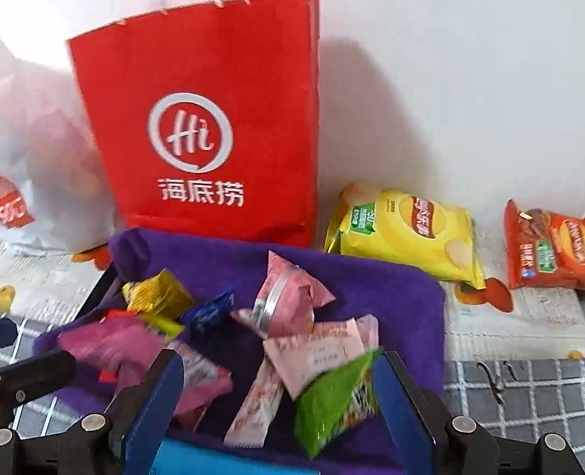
**Question:** How far into the scene is the spot at column 290, row 425, counting from the camera? Measure in centimetres.
**Answer:** around 23.9 cm

**Question:** Which of the spot at column 448, row 430 and the spot at column 431, row 354 is at the front, depth-wise?
**Answer:** the spot at column 448, row 430

**Question:** Need to know if the spot at column 20, row 153 is further from the camera than the spot at column 321, row 474.
**Answer:** yes

**Question:** Need to know the nearer one: the spot at column 42, row 82 or the spot at column 134, row 415.
**Answer:** the spot at column 134, row 415

